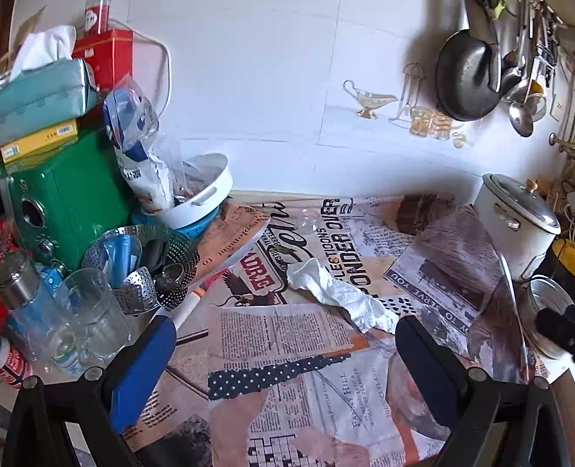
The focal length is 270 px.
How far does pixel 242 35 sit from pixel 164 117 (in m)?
0.223

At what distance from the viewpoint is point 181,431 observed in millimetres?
218

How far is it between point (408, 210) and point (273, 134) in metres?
0.382

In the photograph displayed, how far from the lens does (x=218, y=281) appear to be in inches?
16.27

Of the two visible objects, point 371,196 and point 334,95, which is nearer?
point 334,95

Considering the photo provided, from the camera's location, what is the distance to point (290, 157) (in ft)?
1.771

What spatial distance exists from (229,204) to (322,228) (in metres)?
0.205

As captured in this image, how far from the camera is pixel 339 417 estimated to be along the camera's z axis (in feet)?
0.841

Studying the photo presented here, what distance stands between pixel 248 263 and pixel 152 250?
0.545 feet

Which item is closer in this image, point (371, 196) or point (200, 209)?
point (200, 209)

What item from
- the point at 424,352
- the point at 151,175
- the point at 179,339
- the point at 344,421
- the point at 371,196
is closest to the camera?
the point at 424,352

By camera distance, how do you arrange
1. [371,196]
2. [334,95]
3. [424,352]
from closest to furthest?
1. [424,352]
2. [334,95]
3. [371,196]

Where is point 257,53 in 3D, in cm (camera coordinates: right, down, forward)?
(-5.4, -33.4, 40.7)

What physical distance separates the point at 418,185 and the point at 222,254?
1.622 ft

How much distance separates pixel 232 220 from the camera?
533 mm

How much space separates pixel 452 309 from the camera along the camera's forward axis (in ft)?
1.343

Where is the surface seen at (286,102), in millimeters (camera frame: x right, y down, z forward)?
(-2, -254, 471)

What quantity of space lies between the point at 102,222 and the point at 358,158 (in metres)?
0.517

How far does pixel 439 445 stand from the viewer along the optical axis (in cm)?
21.4

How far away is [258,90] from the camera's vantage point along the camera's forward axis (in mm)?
452

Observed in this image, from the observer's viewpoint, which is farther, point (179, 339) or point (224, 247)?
point (224, 247)

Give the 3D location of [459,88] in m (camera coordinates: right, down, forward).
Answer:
(0.350, -0.301, 0.395)

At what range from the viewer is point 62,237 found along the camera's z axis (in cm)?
25.5
